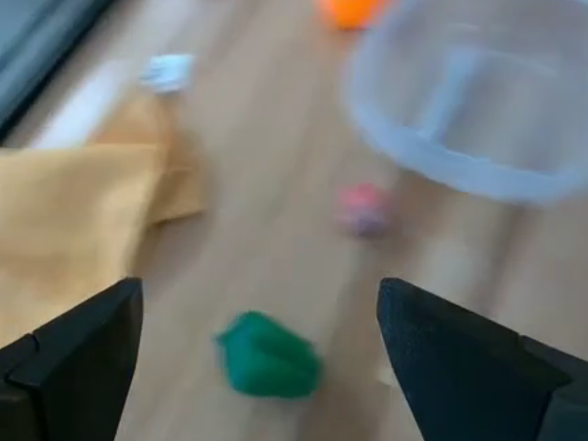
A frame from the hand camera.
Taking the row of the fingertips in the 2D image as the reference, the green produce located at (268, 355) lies below it.
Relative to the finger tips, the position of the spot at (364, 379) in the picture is lower.
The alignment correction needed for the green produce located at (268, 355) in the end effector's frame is 0.4 inches to the right and 3.6 inches down.
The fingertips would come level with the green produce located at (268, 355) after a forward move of 4.1 inches.
